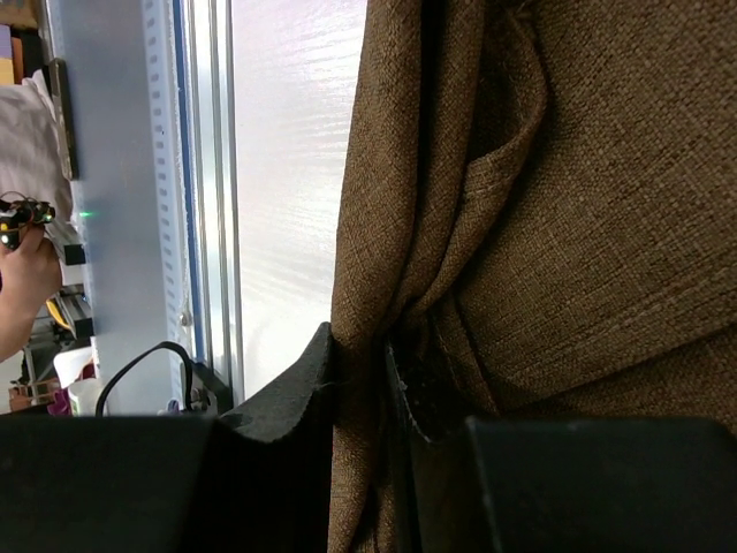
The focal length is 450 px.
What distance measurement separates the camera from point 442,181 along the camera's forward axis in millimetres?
112

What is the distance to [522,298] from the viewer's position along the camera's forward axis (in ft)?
0.37

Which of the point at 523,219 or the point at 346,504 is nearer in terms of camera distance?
the point at 523,219

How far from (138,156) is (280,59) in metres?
0.22

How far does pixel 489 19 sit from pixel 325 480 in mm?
115

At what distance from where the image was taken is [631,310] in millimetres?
95

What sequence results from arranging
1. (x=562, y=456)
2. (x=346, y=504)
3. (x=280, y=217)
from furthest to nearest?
(x=280, y=217), (x=346, y=504), (x=562, y=456)

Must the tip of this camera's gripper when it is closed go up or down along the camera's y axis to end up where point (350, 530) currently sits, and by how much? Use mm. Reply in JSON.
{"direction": "down", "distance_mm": 62}

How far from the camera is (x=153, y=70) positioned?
295mm

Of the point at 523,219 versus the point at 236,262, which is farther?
the point at 236,262

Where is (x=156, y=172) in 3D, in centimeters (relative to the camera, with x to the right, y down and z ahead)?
(-15.3, -7.6, 32.5)

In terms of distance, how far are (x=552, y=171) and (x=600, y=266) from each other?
0.03 metres

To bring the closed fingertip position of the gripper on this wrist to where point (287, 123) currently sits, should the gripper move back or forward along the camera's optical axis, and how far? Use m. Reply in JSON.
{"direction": "forward", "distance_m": 0.042}

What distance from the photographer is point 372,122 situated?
0.382ft

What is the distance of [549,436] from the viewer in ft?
0.11

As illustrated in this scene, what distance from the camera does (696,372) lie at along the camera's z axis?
9.1cm

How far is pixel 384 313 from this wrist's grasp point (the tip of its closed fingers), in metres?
0.03

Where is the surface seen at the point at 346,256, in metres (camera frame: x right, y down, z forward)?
(-0.006, -0.006, 0.125)

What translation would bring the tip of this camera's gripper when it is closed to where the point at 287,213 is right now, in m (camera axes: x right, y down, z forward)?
(-0.033, -0.049, 0.052)

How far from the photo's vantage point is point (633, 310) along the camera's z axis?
95 mm

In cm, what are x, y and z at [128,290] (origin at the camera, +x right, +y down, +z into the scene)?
(-23.5, 1.3, 44.2)

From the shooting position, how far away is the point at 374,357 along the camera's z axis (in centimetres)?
13.2

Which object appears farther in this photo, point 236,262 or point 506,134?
point 236,262

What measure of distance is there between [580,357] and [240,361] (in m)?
0.20

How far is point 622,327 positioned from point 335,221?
107mm

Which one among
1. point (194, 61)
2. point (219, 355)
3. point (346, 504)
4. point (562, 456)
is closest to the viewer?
point (562, 456)

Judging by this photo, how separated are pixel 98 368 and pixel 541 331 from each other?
707 mm
